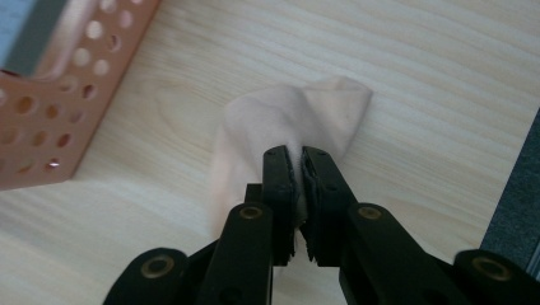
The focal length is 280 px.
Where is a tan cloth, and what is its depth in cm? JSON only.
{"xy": [289, 116], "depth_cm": 14.5}
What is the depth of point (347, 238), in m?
0.074
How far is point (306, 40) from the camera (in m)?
0.169
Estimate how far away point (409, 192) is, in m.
0.163
